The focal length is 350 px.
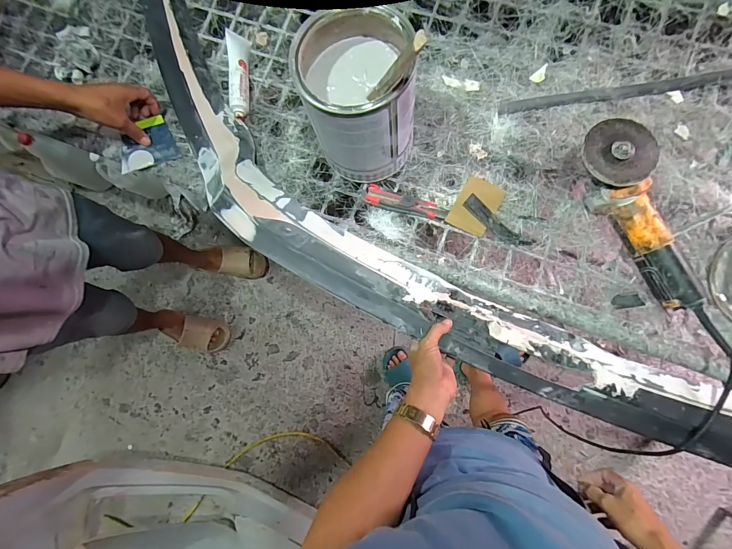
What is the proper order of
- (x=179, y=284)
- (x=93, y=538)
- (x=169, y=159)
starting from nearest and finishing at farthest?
(x=169, y=159) → (x=93, y=538) → (x=179, y=284)

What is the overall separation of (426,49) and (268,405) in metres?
1.246

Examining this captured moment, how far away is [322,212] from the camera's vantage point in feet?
2.053

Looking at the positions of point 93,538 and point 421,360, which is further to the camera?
point 93,538

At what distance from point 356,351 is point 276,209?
0.855 meters

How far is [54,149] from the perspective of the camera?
130.3 cm

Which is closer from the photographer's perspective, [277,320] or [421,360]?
[421,360]

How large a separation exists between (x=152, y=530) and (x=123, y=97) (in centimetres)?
126.5

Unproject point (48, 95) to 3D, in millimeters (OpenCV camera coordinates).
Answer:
(-490, -276, 542)

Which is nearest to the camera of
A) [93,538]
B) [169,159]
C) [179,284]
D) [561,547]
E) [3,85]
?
[561,547]

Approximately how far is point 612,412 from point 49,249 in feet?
3.206

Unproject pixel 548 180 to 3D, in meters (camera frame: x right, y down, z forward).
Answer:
(0.315, -0.163, 0.608)

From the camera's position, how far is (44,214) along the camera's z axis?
676 millimetres

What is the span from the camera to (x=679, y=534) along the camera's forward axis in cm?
115.0

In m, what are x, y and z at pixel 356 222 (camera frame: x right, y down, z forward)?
(-0.018, -0.093, 0.626)

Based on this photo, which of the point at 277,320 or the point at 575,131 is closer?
the point at 575,131

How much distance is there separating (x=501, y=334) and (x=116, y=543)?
1.325m

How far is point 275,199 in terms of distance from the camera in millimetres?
591

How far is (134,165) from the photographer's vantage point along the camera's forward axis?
675 millimetres

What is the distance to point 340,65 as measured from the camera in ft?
1.720

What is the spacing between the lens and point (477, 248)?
596mm

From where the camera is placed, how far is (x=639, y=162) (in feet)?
1.647

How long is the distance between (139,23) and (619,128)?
938 millimetres
